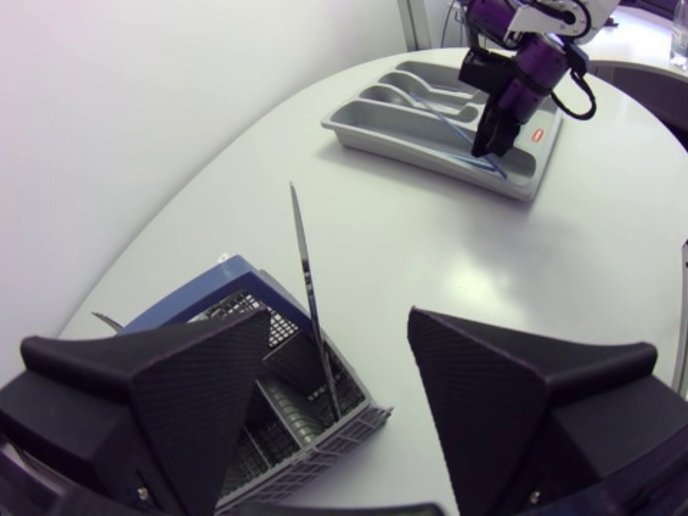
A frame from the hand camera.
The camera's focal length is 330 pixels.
Q1. Check whether the spot at x=191, y=33 lies at a greater depth than the spot at x=285, y=403. (Y/N)
A1. Y

Q2. Give the depth of the spot at x=159, y=221 relative to the camera. (Unit: m) A rough figure will do. Answer in a sentence.
A2. The camera depth at the spot at x=159, y=221 is 0.58 m.

Q3. Distance of the spot at x=374, y=453 from the lens, in m? A rough figure will do. Answer in a sentence.
A3. In camera coordinates, the spot at x=374, y=453 has a depth of 0.27 m.

Q4. What's the depth to the spot at x=579, y=27, in m? A rough figure will do. Answer in a sentence.
A4. The image puts the spot at x=579, y=27 at a depth of 0.17 m.

Q5. Let me know the depth of the spot at x=341, y=261. (Unit: m) A rough figure will do. Answer in a sentence.
A5. The distance from the camera to the spot at x=341, y=261 is 0.41 m.

Q6. Camera distance of the spot at x=383, y=48, in m? A rough figure will do. Answer in a sentence.
A6. The distance from the camera to the spot at x=383, y=48 is 0.99 m.

